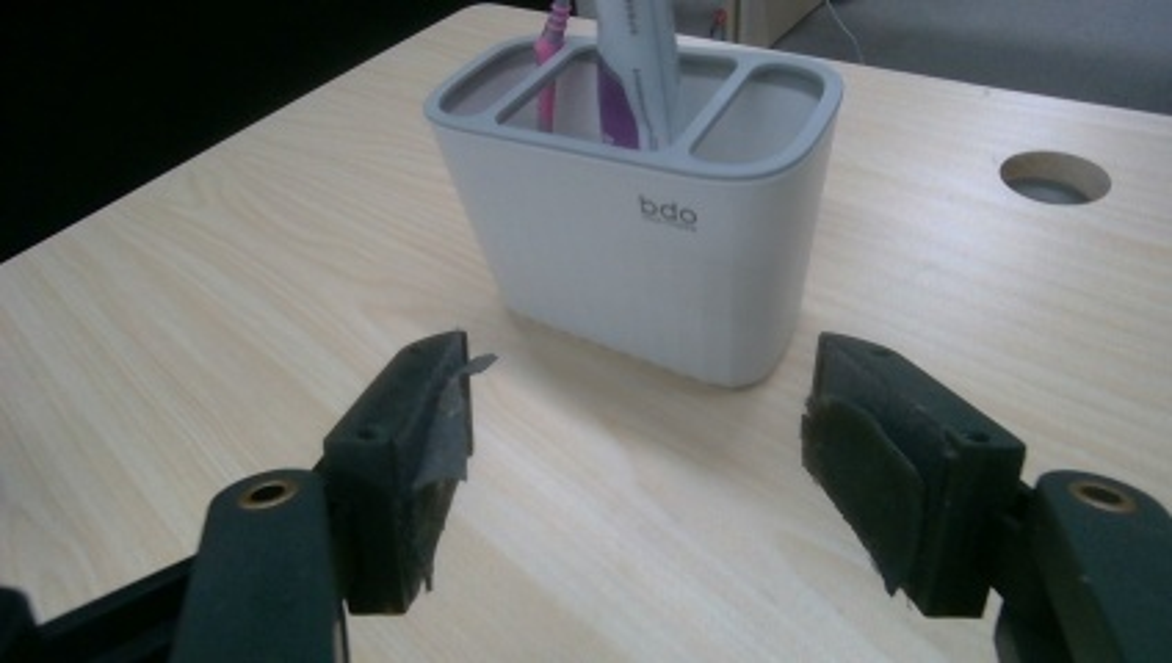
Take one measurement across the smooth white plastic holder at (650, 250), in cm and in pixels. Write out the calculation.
Real span ~ 15.5 cm
Edge pixels: (430, 99), (812, 239)
Apparent span = sqrt((812 - 430)**2 + (239 - 99)**2) = 407 px
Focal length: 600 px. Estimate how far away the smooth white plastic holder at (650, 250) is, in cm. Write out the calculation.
Distance = focal length * real span / apparent span = 600 * 15.5 / 407 = 22.9 cm
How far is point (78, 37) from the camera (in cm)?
53.7
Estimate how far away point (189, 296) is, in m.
0.36
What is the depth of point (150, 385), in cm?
31.9
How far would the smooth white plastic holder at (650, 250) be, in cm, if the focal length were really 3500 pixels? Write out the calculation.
Distance = focal length * real span / apparent span = 3500 * 15.5 / 407 = 133.3 cm
